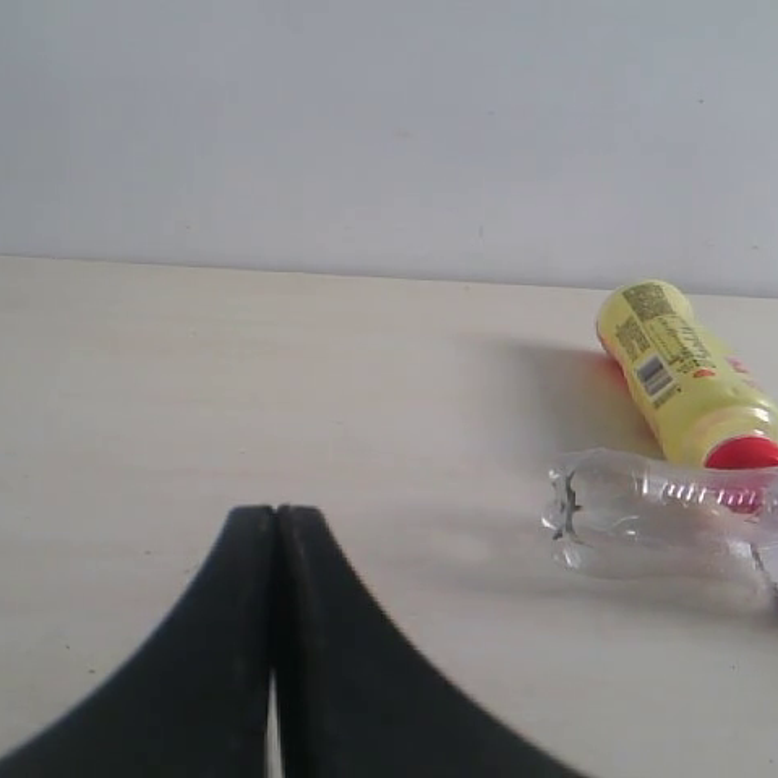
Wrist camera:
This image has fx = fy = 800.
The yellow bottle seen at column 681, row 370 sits 48.6 centimetres from the camera.
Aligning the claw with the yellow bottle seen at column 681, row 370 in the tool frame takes 24.4 centimetres to the right and 10.8 centimetres down.
